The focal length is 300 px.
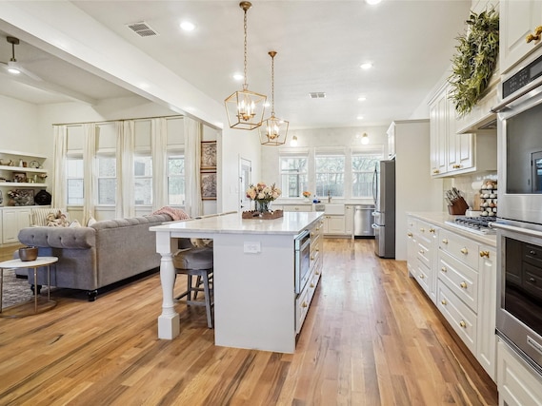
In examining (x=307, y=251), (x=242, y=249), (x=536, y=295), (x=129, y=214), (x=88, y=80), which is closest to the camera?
(x=536, y=295)

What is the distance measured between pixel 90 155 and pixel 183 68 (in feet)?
13.6

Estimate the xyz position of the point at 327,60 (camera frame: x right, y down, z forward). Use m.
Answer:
(0.78, -1.98, 4.17)

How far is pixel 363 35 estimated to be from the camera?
350 centimetres

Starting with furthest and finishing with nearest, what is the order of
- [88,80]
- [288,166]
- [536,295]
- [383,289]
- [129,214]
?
[288,166] > [129,214] > [88,80] > [383,289] > [536,295]

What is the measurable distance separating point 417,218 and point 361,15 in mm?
2351

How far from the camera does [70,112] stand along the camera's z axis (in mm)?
7518

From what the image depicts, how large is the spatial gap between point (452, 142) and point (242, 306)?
9.41ft

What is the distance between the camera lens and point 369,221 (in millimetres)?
7819

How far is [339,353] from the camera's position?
222cm

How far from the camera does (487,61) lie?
86.4 inches

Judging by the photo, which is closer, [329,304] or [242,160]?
[329,304]

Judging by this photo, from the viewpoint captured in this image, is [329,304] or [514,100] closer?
[514,100]

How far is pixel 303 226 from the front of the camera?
8.09 feet

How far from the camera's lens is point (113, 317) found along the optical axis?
115 inches

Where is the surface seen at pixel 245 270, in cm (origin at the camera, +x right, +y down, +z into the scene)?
(-20, 52, 231)

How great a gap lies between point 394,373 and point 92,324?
2555mm

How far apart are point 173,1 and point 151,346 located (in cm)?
311

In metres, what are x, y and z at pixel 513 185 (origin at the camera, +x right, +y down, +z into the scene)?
(1.09, -0.08, 1.33)

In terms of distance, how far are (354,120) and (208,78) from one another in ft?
13.8

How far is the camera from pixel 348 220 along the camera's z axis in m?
7.89

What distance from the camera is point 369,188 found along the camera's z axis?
8.27 meters

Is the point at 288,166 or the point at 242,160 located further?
the point at 288,166
